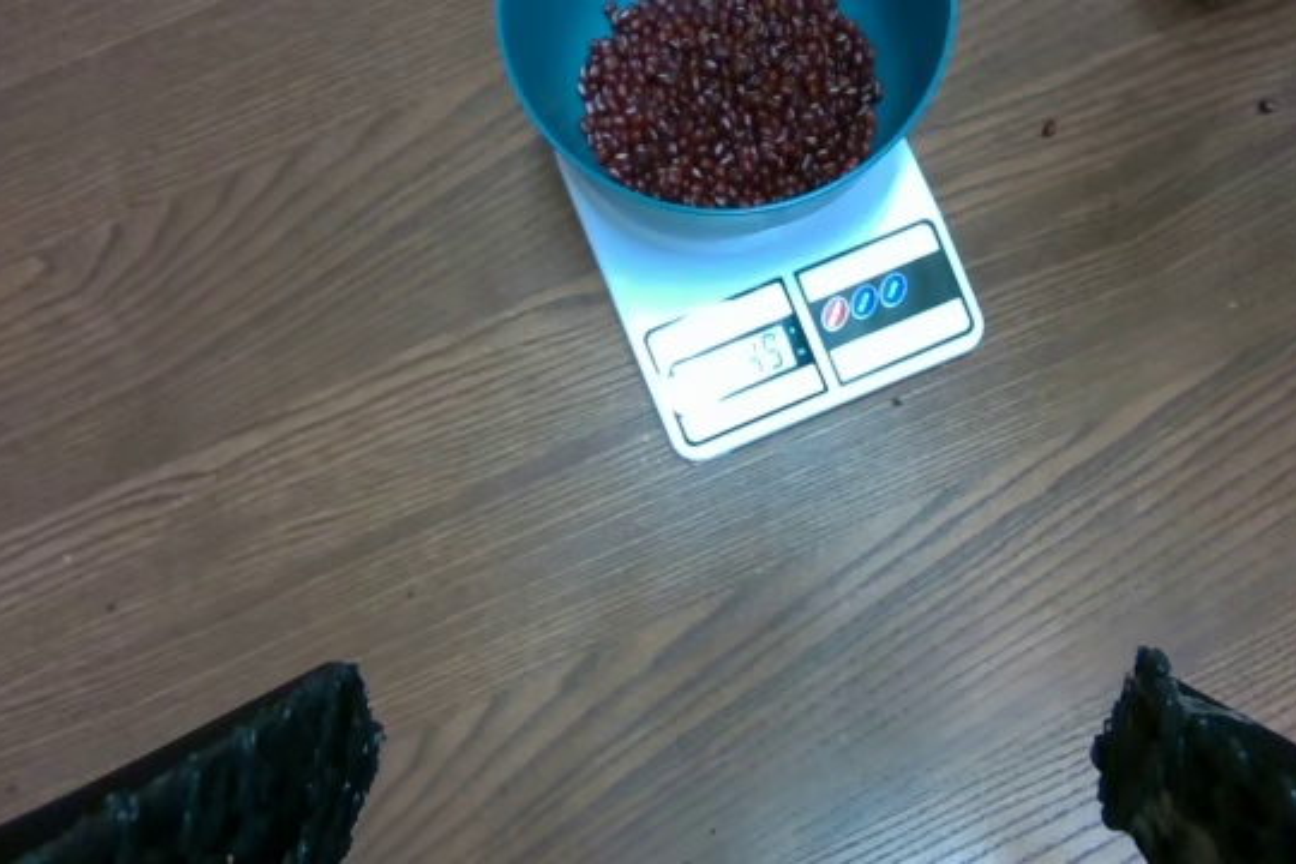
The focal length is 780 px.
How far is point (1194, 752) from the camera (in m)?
0.083
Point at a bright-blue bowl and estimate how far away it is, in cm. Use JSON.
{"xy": [548, 63], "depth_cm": 30.9}
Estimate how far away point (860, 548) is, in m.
0.359
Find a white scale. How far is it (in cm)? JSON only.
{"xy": [783, 320], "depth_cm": 35.3}
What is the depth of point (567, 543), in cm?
35.9
